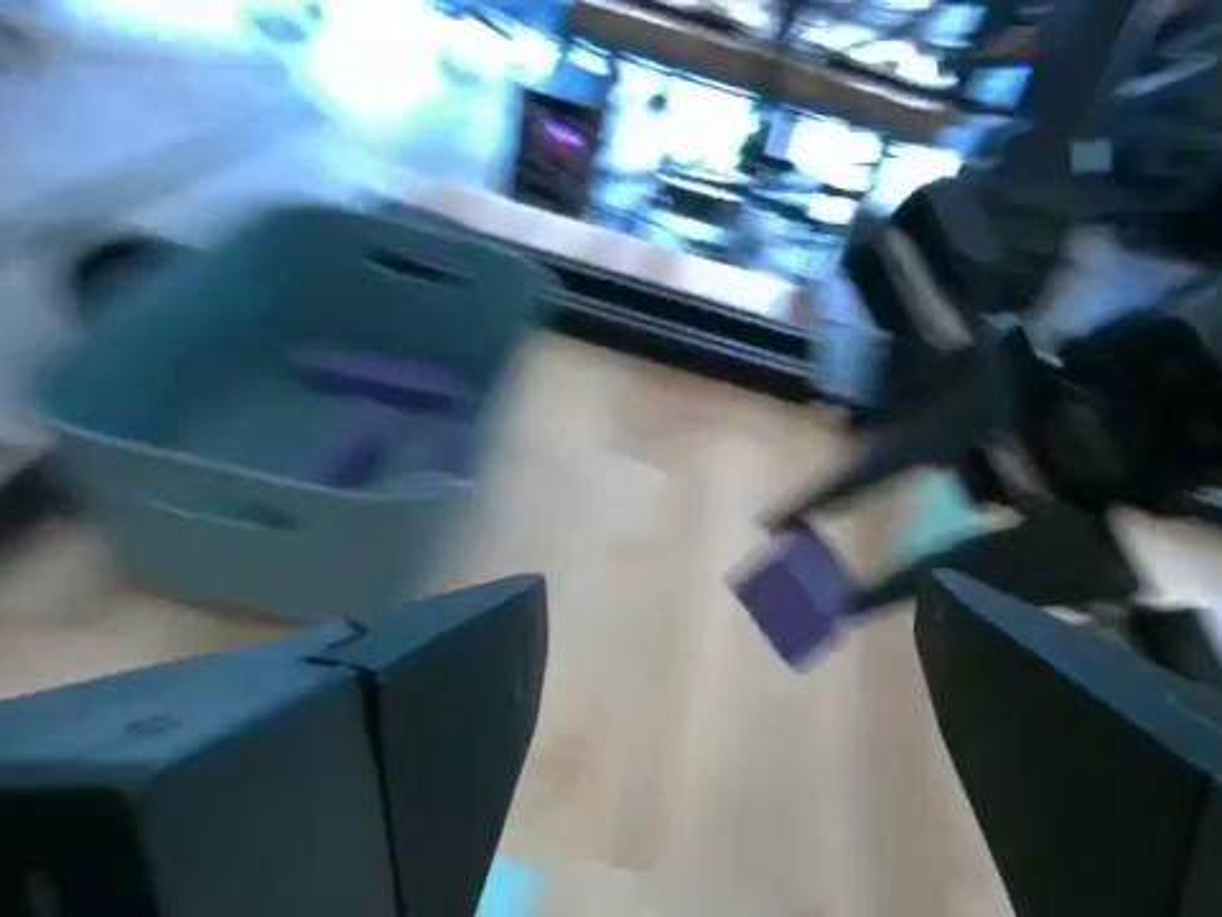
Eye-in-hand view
The teal bin at 184,411 width?
=> Roughly 15.7 cm.
Distance of the teal bin at 184,411 from the lens?
=> Roughly 34.1 cm.
